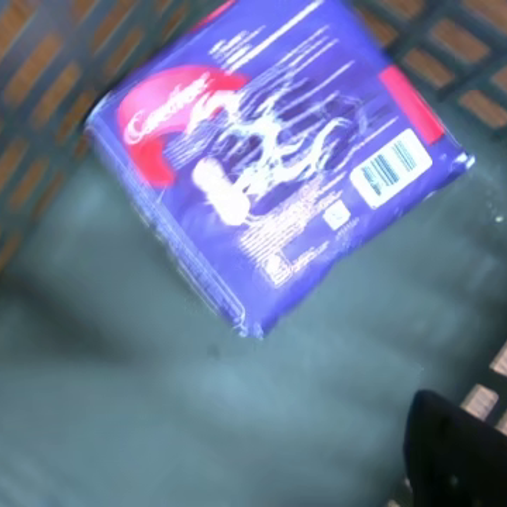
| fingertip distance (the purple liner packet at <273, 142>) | 13.0 cm. |
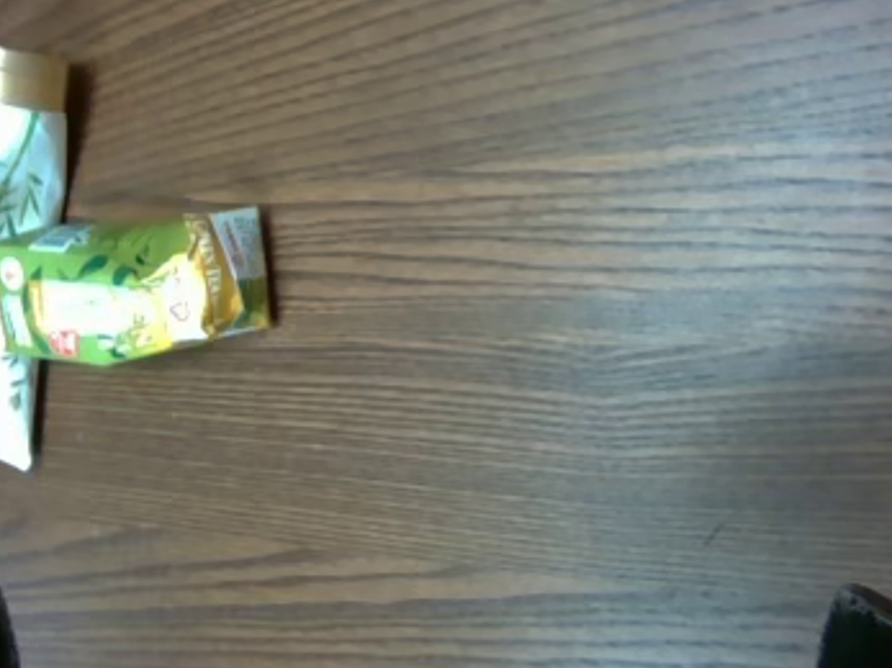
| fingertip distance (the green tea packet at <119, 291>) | 29.2 cm. |
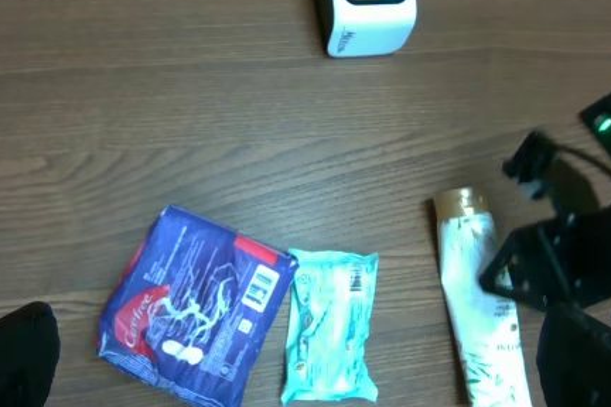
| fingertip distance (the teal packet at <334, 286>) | 31.6 cm. |
